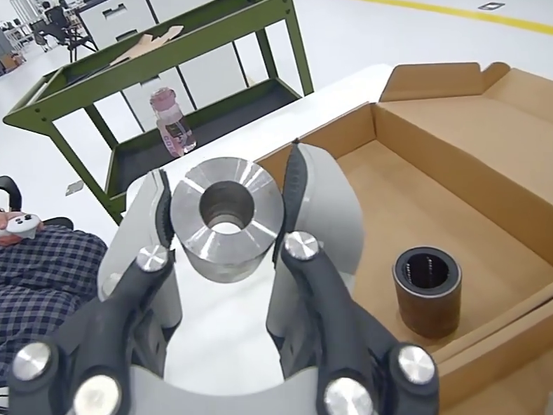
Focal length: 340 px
If a finger tracing straight across the picture must touch the short metal bushing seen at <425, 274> before the pink bottle seen at <176, 132>, does it start from the left or right? -> right
Which direction should a lid resting on the short metal bushing be shifted in the image to cover the pink bottle seen at <176, 132> instead, left or right? -> left
If a fog effect that thickens with distance were added to this image, which of the pink bottle seen at <176, 132> or the short metal bushing would look more washed out? -> the pink bottle
If you spun the picture half a turn, which of the pink bottle seen at <176, 132> or the short metal bushing would sit higher in the frame? -> the short metal bushing
